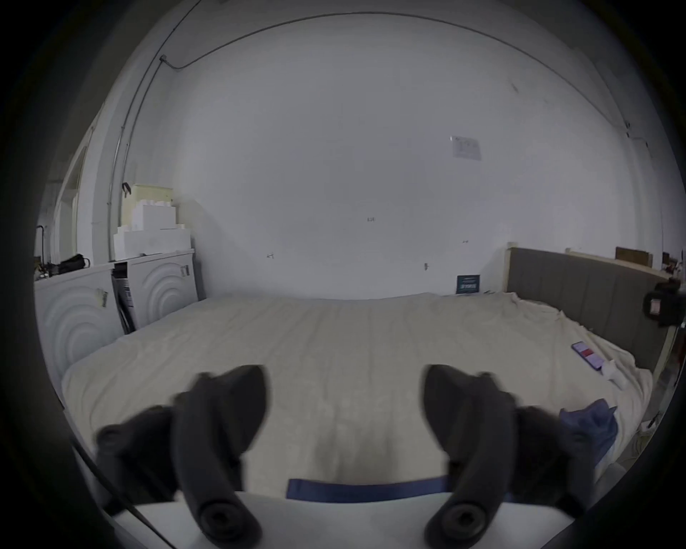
Input: What's the depth to the surface at (372, 293) (centimetres)? Leave out the unit.
Output: 123.3
Input: How far from the camera would you say the surface at (282, 302) is (centimetres)? Leave out the unit.
Output: 110.1
Input: The surface at (218, 302) is how far from the camera (centimetres)? Leave out the unit.
Output: 106.7
Input: How far into the scene is the surface at (455, 133), counting from the camera (centimetres)? Leave out the unit.
Output: 99.7
Input: The surface at (437, 289): more than 240 centimeters from the lens or not? Yes or no?
Output: no
Input: Check whether the distance from the camera to the surface at (176, 250) is below 60 centimeters. Yes or no?
Output: no
Input: How much distance separates the camera from the surface at (244, 117) (centimetres)? Leave out the unit.
Output: 107.2
